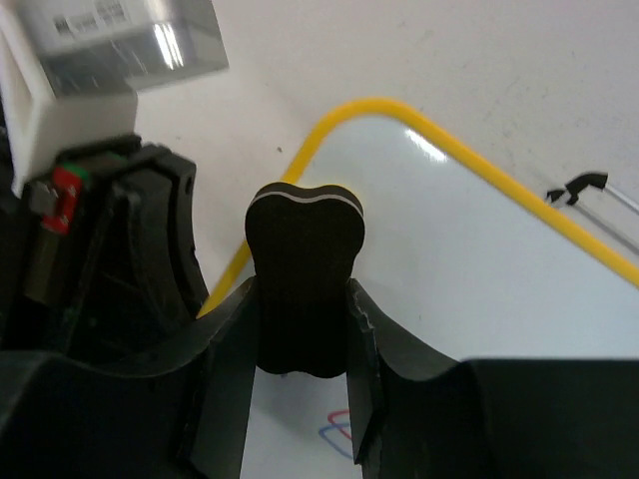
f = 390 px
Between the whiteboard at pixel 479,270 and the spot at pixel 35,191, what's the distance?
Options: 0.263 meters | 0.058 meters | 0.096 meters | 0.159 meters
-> 0.159 meters
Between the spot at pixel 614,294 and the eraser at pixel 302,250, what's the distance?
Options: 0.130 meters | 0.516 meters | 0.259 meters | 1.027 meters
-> 0.130 meters
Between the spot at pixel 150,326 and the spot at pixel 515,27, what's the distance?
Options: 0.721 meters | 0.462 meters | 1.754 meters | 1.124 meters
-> 0.462 meters
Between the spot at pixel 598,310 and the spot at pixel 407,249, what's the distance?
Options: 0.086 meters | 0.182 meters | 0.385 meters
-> 0.086 meters
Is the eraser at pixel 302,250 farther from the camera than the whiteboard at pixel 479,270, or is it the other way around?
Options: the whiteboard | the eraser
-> the whiteboard
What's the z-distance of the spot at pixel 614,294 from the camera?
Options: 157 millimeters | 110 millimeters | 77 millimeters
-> 157 millimeters
